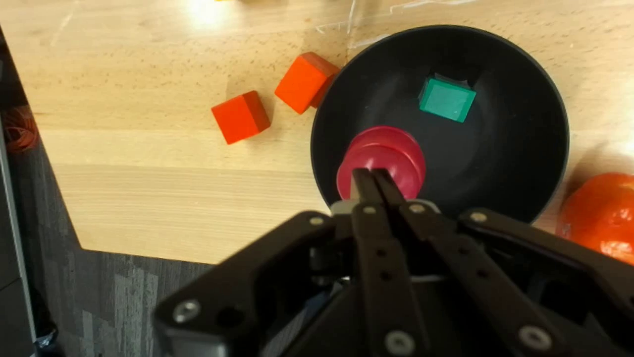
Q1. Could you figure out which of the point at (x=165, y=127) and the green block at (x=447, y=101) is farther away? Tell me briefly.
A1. That's the point at (x=165, y=127).

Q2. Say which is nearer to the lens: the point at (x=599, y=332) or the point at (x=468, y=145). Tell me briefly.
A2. The point at (x=599, y=332), it seems.

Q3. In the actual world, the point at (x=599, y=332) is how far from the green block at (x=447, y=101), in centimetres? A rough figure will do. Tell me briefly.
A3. It comes to 20 centimetres.

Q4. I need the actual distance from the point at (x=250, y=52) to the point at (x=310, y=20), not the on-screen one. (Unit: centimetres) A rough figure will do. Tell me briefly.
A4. They're about 6 centimetres apart.

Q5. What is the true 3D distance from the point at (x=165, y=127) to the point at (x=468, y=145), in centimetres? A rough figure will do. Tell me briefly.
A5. Best guess: 30 centimetres.

